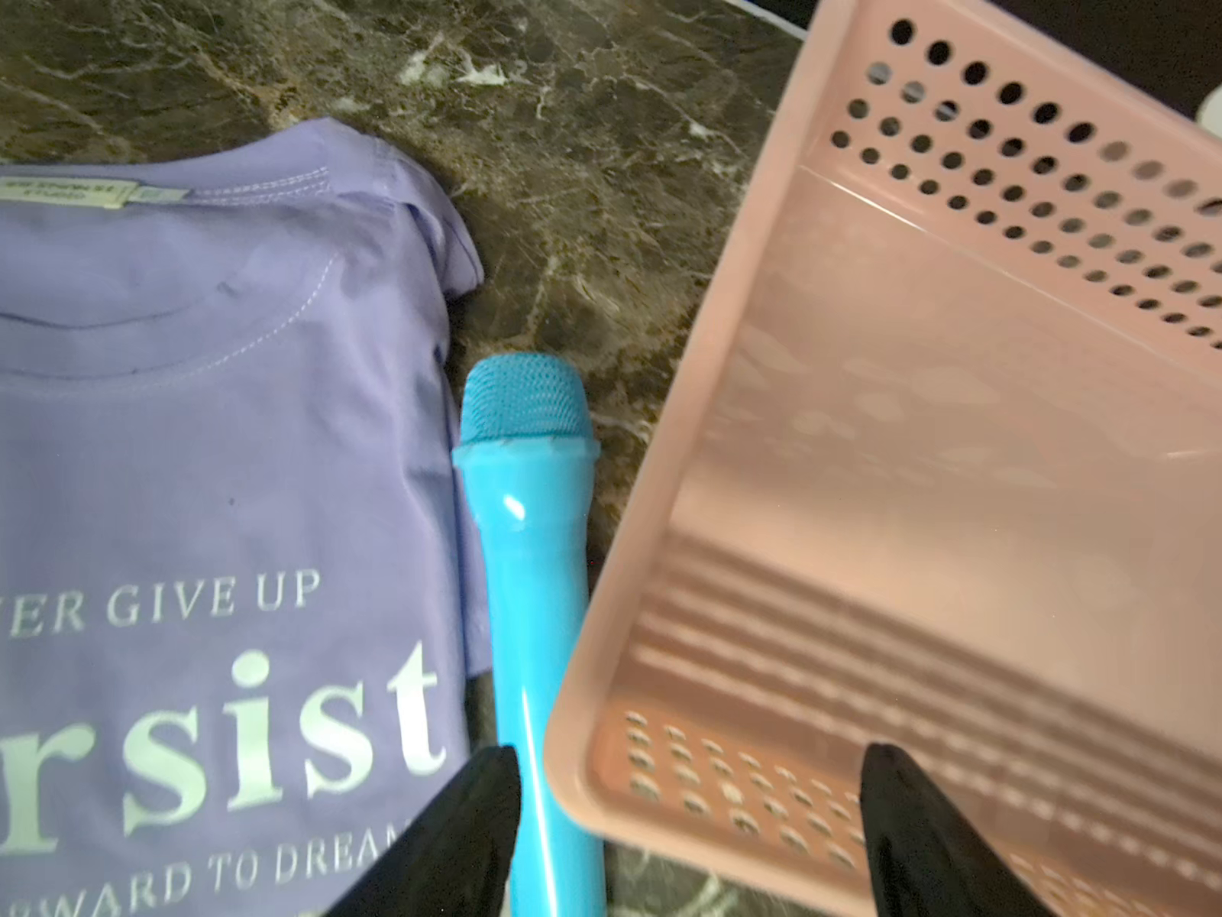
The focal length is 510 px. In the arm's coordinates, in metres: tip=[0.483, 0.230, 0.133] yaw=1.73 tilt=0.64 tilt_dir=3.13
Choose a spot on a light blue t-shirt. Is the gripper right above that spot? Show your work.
Light blue t-shirt: pixel (224, 606)
Going straight down, the gripper lands at: (651, 658)
Offset right in the image: about -0.146 m
Offset up in the image: about 0.020 m
Image right, in the arm's axes = (cos(yaw), sin(yaw)) = (cos(1.73), sin(1.73)) = (-0.159, 0.987)
Image up, in the arm's axes = (-sin(yaw), cos(yaw)) = (-0.987, -0.159)
Move = offset right * image right + offset up * image up = -0.146 * (-0.159, 0.987) + 0.020 * (-0.987, -0.159) = (0.003, -0.147) m
New position = tip + move = (0.483, 0.230) + (0.003, -0.147) = (0.486, 0.083) m
Length of the move = sqrt(0.003^2 + (-0.147)^2) = 0.147 m
Lined up (within 0.02 m)? 0.147 >= 0.02, so no
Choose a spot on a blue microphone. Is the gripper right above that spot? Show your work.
Blue microphone: pixel (525, 456)
Going straight down, the gripper lands at: (651, 658)
Offset right in the image: about -0.044 m
Offset up in the image: about 0.066 m
Image right, in the arm's axes = (cos(yaw), sin(yaw)) = (cos(1.73), sin(1.73)) = (-0.159, 0.987)
Image up, in the arm's axes = (-sin(yaw), cos(yaw)) = (-0.987, -0.159)
Move = offset right * image right + offset up * image up = -0.044 * (-0.159, 0.987) + 0.066 * (-0.987, -0.159) = (-0.058, -0.054) m
New position = tip + move = (0.483, 0.230) + (-0.058, -0.054) = (0.425, 0.176) m
Length of the move = sqrt((-0.058)^2 + (-0.054)^2) = 0.079 m
Lined up (within 0.02 m)? 0.079 >= 0.02, so no
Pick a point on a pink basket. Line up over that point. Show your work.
Pink basket: pixel (1023, 526)
Going straight down, the gripper lands at: (651, 658)
Offset right in the image: about 0.169 m
Offset up in the image: about 0.052 m
Image right, in the arm's axes = (cos(yaw), sin(yaw)) = (cos(1.73), sin(1.73)) = (-0.159, 0.987)
Image up, in the arm's axes = (-sin(yaw), cos(yaw)) = (-0.987, -0.159)
Move = offset right * image right + offset up * image up = 0.169 * (-0.159, 0.987) + 0.052 * (-0.987, -0.159) = (-0.078, 0.159) m
New position = tip + move = (0.483, 0.230) + (-0.078, 0.159) = (0.405, 0.389) m
Length of the move = sqrt((-0.078)^2 + 0.159^2) = 0.177 m
Already lined up (within 0.02 m)? 0.177 >= 0.02, so no
